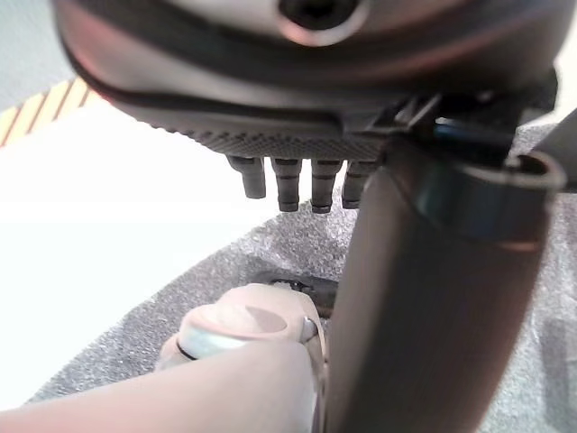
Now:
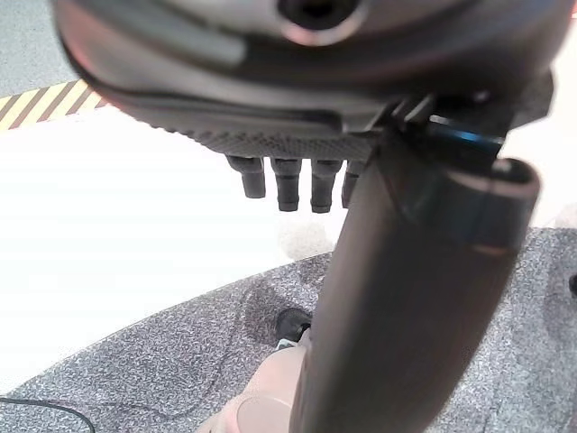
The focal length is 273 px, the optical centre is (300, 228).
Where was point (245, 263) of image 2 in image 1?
[201, 244]
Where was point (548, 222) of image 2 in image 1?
hidden
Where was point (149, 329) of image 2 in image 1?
[125, 328]
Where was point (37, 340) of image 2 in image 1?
[23, 367]
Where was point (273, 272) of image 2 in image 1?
[230, 245]
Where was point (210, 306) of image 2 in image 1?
[178, 291]
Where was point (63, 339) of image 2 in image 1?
[47, 359]
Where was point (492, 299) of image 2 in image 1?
on the gripper
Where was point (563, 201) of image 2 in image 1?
hidden
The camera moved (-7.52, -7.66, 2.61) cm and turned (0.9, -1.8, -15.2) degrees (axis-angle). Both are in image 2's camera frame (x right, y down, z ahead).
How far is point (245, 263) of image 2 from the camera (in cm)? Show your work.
Match in image 1: (201, 244)
Lens distortion: small
Without the rotation = (201, 244) rotated by (-0.9, 1.8, 15.2) degrees = (209, 223)
Disparity in y = 223 - 263 = -40 px
Pixels from centre = 223 - 228 = -5 px
Depth = (focal length * move down - pixels from centre * move ahead) / disparity = (273 * (-7.66) - (-5) * 2.61) / (-40) = (-2091.18 - (-13.05)) / (-40) = -2078.13 / (-40) = 52.0 cm
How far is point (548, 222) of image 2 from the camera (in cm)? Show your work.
Match in image 1: hidden, so can't triangulate
Estimated depth ~ 55.3 cm
